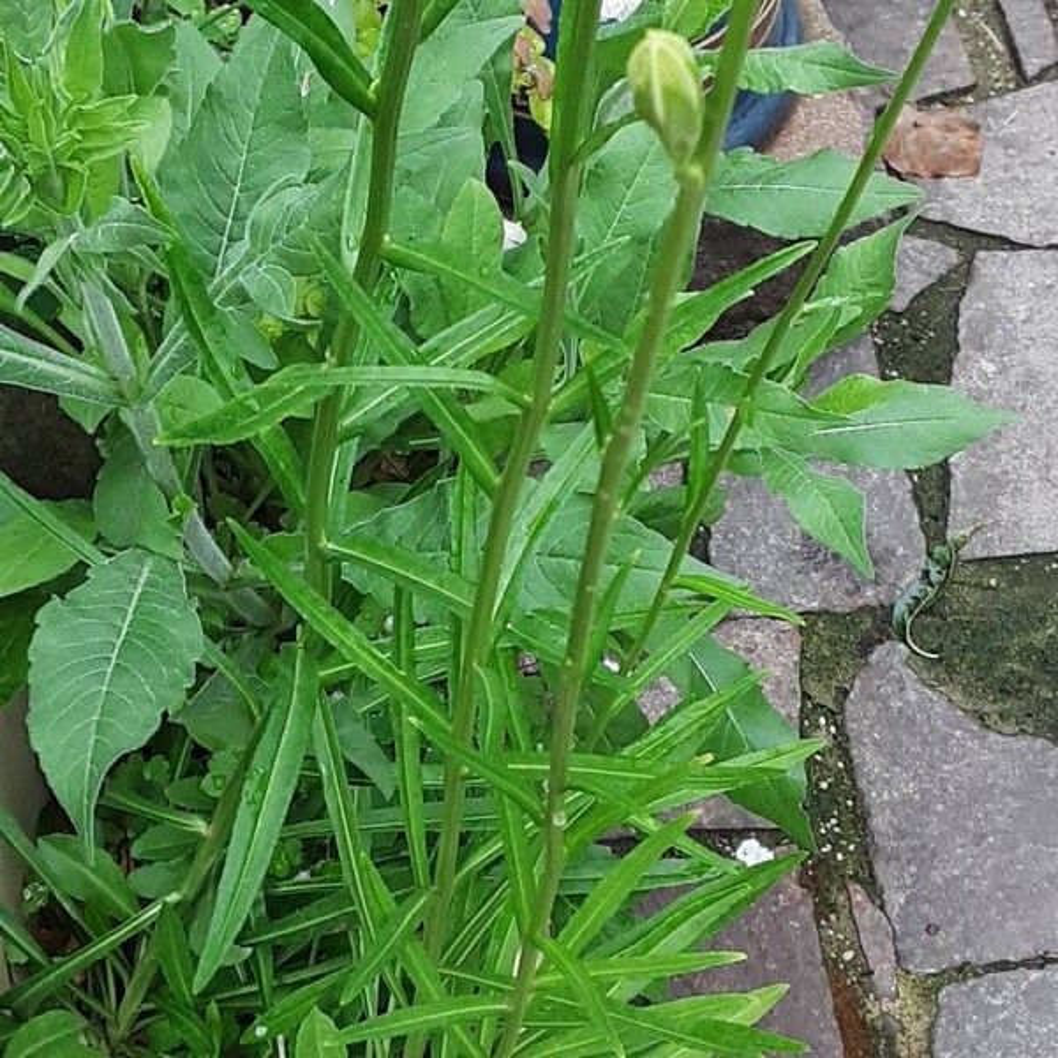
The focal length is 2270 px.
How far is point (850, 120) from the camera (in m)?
1.78
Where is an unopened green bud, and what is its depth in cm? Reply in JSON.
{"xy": [669, 92], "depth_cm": 52.3}
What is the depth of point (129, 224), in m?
0.83
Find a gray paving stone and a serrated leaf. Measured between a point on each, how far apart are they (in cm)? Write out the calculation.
Gray paving stone: at (804, 558), depth: about 153.6 cm
Serrated leaf: at (260, 813), depth: about 89.9 cm
Difference in the image plane: about 30.8 cm
Depth difference = 153.6 - 89.9 = 63.7 cm
Total distance = sqrt(difference in the image plane^2 + depth difference^2) = sqrt(30.8^2 + 63.7^2) = 70.8 cm
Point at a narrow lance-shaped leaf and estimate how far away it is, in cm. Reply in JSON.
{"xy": [312, 388], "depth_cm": 73.5}
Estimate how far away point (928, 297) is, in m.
1.69
